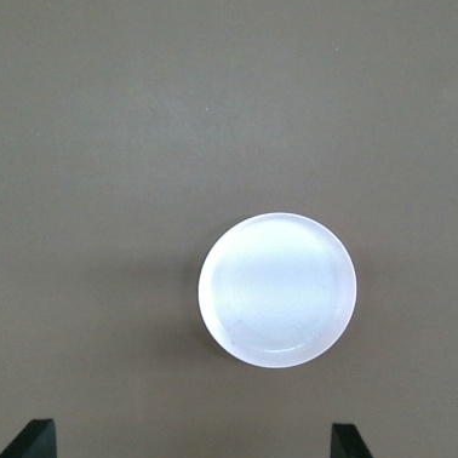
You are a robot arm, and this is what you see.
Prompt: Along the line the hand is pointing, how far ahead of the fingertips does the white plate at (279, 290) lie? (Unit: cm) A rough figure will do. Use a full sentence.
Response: Projected onto the approach axis, the distance from the fingertips to the white plate at (279, 290) comes to 40 centimeters.

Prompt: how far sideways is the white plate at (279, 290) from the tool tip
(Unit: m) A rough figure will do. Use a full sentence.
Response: Centering the tool tip on the white plate at (279, 290) calls for a sideways translation of 0.08 meters right.

